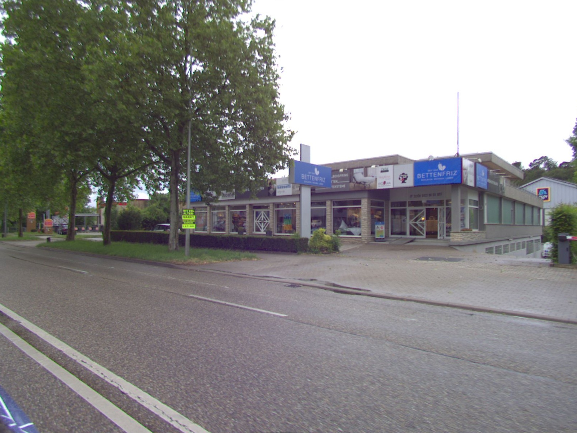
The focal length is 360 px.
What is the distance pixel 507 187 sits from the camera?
30.6m

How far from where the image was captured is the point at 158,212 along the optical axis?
46.2 m

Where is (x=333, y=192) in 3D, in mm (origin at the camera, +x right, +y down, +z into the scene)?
(3281, -1757, 26564)

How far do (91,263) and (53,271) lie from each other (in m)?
4.00

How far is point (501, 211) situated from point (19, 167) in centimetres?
3406

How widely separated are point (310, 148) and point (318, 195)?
25.6 feet

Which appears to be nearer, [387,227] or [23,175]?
[23,175]

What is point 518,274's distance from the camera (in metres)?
10.8

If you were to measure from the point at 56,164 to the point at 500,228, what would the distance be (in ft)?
99.2

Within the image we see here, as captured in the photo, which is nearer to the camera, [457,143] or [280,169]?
[280,169]

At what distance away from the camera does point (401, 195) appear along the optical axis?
1064 inches

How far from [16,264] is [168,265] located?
6.76 m

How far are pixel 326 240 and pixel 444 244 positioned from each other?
30.3 ft

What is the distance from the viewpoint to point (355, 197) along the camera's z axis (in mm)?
25642

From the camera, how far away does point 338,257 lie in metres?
17.0

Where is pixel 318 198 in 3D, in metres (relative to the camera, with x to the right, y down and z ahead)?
(2.33, -1.32, 27.66)

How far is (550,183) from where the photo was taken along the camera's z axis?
63169 mm

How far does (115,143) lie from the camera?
17.6m

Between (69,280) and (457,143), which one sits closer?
(69,280)

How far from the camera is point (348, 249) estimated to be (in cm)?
2201

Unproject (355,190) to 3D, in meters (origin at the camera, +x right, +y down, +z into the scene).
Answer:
(4.69, -1.79, 25.46)

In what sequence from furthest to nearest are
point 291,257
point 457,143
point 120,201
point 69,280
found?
point 120,201, point 457,143, point 291,257, point 69,280

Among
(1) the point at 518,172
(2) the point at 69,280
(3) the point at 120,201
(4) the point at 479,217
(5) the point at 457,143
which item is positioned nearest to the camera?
(2) the point at 69,280
